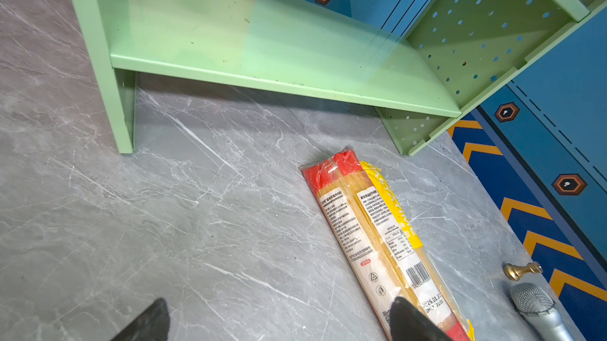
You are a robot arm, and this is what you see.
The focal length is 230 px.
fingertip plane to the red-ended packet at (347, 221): 19 centimeters
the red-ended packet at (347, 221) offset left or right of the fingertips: right 9 centimeters
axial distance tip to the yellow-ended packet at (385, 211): 20 centimeters
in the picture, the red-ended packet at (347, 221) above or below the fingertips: above
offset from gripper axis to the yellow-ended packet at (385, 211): right 15 centimeters / down 8 centimeters
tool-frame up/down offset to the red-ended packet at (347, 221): down 9 centimeters
